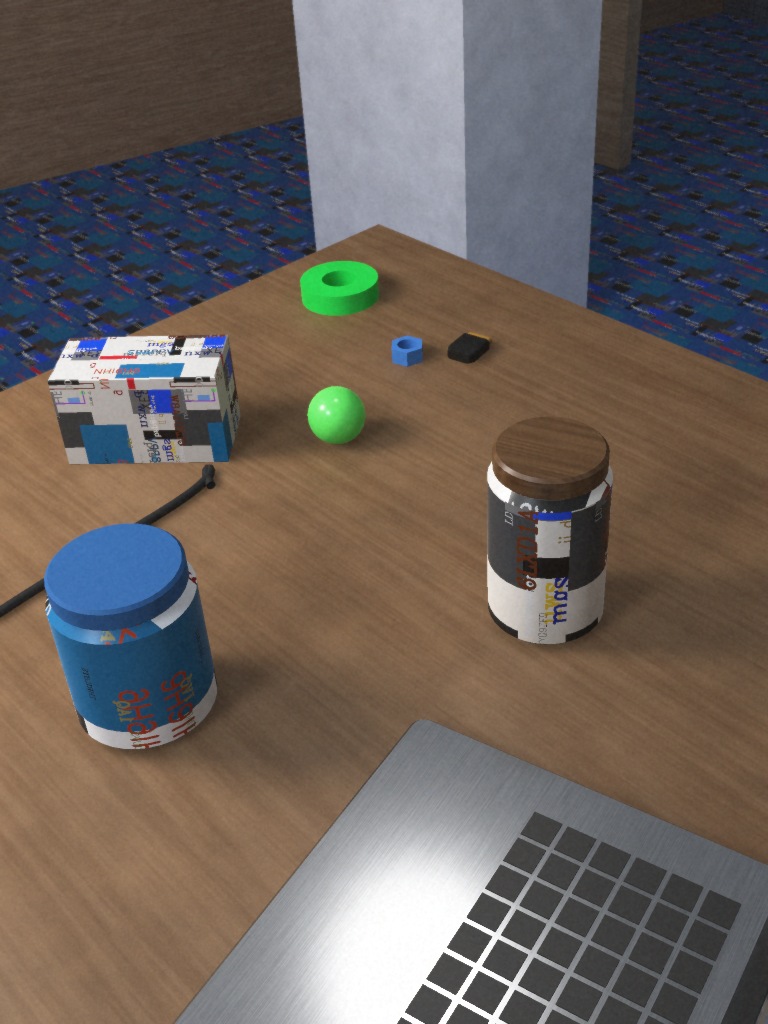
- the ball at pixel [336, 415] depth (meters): 0.909
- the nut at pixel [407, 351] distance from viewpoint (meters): 1.019
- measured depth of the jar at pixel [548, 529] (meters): 0.690
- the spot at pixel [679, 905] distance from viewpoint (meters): 0.587
